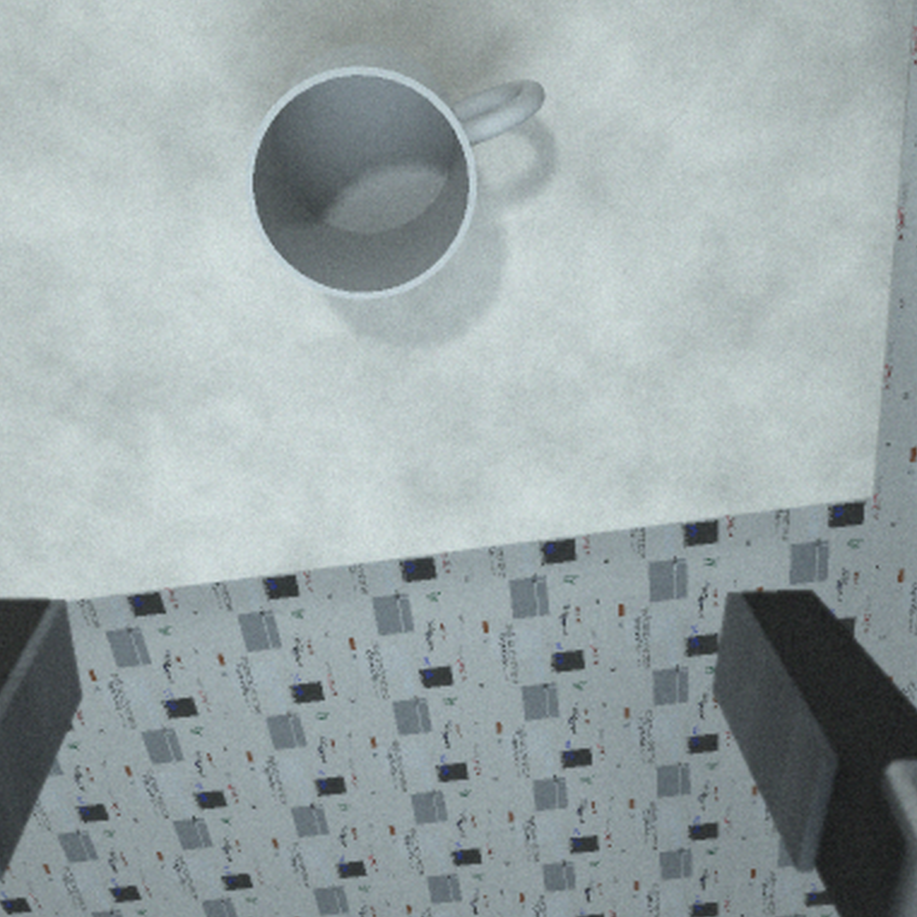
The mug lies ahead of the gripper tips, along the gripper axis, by 38.0 centimetres.
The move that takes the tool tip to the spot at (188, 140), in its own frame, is 9.7 centimetres left, 0.8 centimetres up and 38.3 centimetres forward.
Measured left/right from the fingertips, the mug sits 0.9 centimetres left.
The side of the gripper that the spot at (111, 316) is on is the left.
